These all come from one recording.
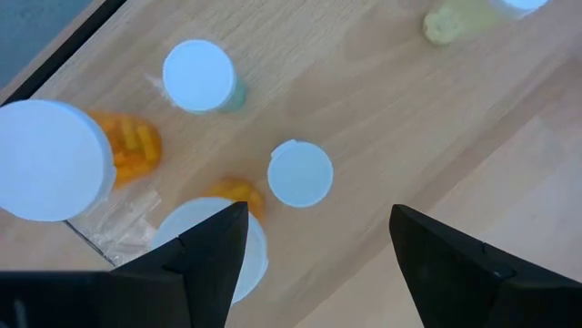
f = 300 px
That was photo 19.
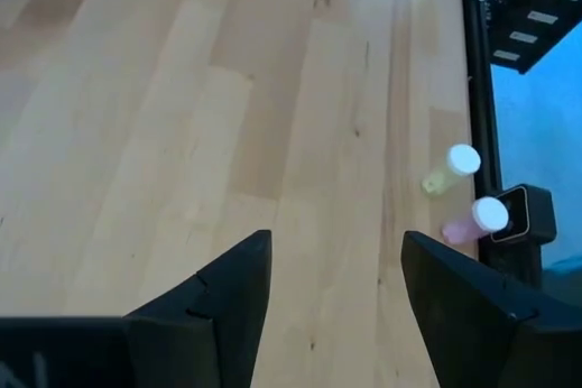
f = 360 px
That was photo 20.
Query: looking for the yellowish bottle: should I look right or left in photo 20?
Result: right
